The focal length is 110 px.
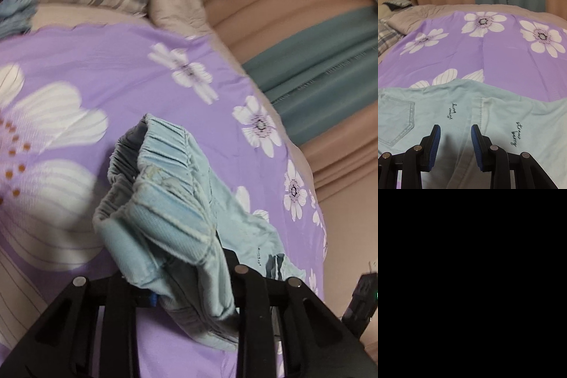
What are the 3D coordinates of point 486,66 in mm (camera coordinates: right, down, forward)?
(36, -72, 270)

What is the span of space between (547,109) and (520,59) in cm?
18.8

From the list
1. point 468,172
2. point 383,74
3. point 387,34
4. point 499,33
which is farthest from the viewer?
point 387,34

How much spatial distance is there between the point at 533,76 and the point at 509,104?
0.141 metres

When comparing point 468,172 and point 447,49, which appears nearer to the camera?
point 468,172

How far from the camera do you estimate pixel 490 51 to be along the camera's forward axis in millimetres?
320

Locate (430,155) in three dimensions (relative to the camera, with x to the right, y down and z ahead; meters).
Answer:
(-0.030, 0.045, 0.067)

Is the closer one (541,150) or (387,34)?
(541,150)

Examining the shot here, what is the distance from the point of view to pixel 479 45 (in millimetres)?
356

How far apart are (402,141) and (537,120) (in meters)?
0.228

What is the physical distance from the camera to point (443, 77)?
255mm

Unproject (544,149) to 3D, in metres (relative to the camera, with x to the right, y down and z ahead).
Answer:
(0.117, 0.082, 0.127)

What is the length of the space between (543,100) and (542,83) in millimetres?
56

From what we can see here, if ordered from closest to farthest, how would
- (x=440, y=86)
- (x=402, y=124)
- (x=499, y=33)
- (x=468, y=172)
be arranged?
(x=468, y=172) → (x=402, y=124) → (x=440, y=86) → (x=499, y=33)

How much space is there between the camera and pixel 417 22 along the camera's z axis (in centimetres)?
59.4

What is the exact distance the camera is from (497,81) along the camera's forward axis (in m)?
0.231

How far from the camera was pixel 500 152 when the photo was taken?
0.237ft

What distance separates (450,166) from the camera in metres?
0.125

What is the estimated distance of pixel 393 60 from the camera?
1.260 ft

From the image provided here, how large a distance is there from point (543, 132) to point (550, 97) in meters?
0.091

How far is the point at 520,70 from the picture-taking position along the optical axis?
255 mm

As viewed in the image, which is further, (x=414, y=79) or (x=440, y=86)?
(x=414, y=79)

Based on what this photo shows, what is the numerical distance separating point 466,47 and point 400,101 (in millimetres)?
280
